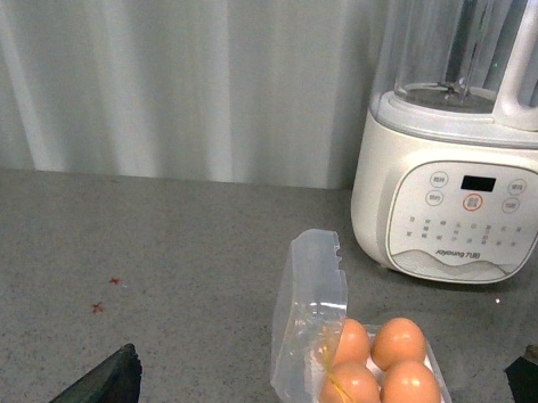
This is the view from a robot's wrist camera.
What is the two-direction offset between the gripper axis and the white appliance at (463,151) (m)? 0.157 m to the right and 0.048 m down.
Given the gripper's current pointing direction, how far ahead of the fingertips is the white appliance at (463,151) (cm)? 33.7 cm.
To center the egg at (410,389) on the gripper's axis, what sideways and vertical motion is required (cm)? 7.7 cm to the right and 15.7 cm down.
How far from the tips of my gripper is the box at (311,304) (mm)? 166 mm.
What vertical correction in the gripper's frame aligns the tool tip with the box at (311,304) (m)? 0.084 m down.
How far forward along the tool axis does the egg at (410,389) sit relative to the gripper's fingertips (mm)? 146 mm.
